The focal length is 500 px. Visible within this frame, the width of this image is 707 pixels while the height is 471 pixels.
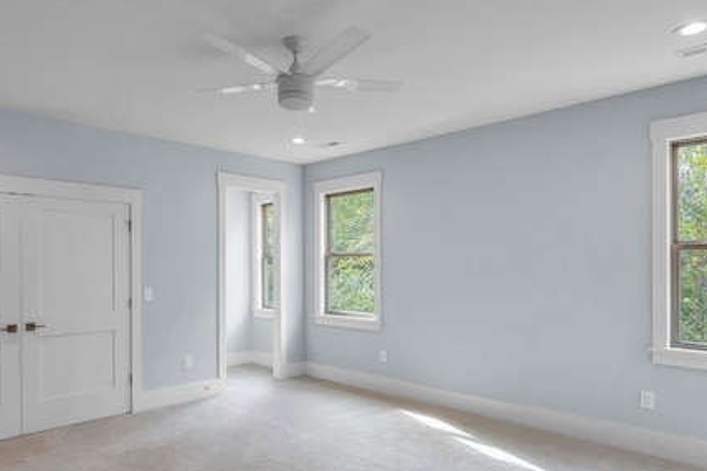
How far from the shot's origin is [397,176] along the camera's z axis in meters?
5.39

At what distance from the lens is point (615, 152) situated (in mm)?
3921

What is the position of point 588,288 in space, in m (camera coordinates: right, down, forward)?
(1.85, 0.43, 4.01)

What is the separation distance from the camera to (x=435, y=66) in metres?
3.29

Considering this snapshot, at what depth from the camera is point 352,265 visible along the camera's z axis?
591 cm

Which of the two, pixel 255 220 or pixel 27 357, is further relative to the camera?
pixel 255 220

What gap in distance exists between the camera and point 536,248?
4322mm

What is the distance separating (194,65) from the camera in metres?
3.14

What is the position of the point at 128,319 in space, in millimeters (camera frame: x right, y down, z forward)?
(-2121, 796, 4581)

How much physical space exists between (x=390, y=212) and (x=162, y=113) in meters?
2.48

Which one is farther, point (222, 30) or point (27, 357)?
point (27, 357)

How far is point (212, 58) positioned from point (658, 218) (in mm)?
3217

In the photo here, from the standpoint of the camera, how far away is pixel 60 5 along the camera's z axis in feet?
7.97

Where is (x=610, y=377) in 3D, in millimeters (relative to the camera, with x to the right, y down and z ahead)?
(1958, 1096, 3863)

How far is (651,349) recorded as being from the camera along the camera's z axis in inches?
144

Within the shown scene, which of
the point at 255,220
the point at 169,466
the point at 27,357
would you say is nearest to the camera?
the point at 169,466

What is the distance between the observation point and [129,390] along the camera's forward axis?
4.55 meters

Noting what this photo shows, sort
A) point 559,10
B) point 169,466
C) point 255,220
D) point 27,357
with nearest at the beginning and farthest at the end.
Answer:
point 559,10 → point 169,466 → point 27,357 → point 255,220

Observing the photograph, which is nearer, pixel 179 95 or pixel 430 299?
pixel 179 95

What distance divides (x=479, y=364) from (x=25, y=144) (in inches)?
171

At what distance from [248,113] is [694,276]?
3.53 m

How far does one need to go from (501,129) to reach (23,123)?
4035 millimetres

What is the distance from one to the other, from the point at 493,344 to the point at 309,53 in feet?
9.82
